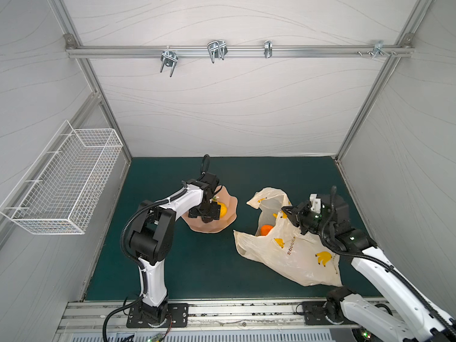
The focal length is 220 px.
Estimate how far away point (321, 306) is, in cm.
76.5
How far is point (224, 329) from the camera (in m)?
0.73
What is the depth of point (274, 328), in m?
0.73
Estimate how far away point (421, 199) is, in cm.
75.9
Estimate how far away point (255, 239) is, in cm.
72.8
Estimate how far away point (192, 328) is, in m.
0.73
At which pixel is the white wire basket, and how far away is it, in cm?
(54, 195), 68.6 cm
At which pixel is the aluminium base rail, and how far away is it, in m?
(77, 315), 0.762 m
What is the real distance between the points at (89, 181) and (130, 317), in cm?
47.9
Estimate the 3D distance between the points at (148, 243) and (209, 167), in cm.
40.9
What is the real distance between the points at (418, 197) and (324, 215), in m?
0.43
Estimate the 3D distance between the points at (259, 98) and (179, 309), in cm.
89.9
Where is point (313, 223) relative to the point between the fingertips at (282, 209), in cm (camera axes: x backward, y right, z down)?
12.5, 6.0, 2.4
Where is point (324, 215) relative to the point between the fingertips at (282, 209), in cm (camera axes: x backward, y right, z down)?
17.6, 7.0, -0.9
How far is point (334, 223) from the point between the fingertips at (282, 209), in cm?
21.4
